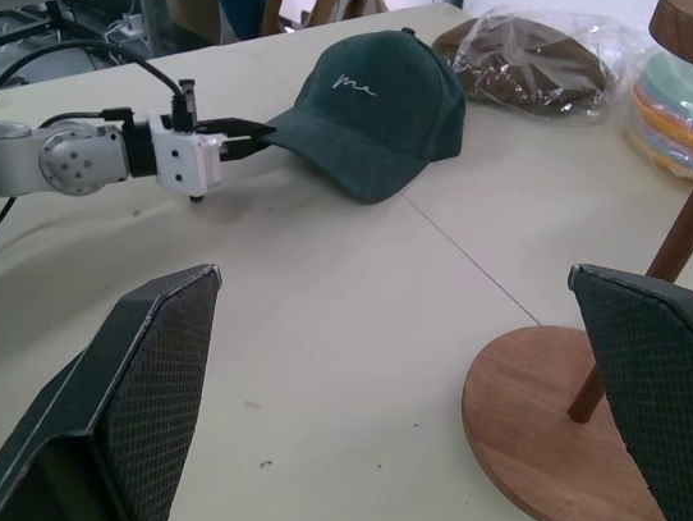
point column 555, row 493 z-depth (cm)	29.8
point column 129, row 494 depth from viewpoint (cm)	6.2
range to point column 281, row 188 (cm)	51.7
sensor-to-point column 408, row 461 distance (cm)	31.7
